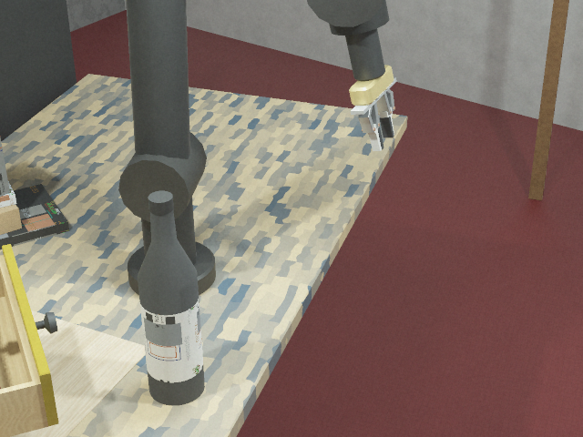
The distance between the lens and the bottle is 4.2 ft.
